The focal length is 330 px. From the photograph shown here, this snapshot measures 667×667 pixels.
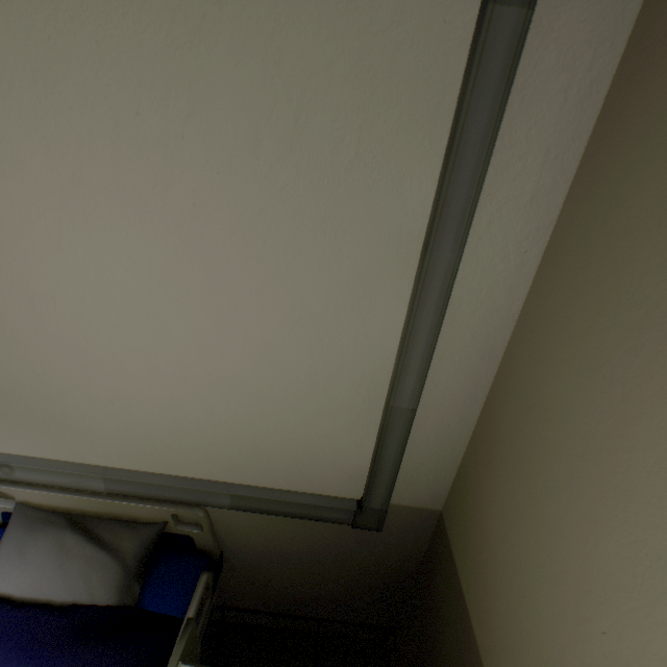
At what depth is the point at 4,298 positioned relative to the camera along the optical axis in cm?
105

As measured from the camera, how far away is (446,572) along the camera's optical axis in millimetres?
1236

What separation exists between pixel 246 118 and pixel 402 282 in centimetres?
58

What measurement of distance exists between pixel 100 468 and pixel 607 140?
6.26 ft

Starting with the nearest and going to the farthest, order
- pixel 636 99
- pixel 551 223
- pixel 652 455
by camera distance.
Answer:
pixel 652 455
pixel 636 99
pixel 551 223

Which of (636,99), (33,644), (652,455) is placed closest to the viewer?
(652,455)

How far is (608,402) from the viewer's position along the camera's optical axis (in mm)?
644

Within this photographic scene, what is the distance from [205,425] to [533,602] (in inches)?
42.4

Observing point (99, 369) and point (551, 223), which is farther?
point (99, 369)

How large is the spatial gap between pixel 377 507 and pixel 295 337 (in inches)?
30.2

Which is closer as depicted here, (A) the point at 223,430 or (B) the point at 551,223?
(B) the point at 551,223

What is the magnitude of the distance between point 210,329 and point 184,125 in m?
0.56

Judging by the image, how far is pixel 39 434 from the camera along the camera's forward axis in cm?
129

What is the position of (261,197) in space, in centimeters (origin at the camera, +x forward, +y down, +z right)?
(89, -36, -19)

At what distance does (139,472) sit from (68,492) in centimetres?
33

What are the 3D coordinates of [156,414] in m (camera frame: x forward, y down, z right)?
(1.22, 0.29, -0.65)

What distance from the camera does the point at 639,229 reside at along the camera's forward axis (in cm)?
63

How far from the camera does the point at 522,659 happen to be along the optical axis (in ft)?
2.56

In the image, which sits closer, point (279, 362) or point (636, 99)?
point (636, 99)

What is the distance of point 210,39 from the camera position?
0.75 meters

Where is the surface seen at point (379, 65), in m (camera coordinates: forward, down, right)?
(0.76, -0.61, 0.11)

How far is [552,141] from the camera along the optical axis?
80 cm

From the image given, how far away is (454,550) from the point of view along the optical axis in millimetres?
1194
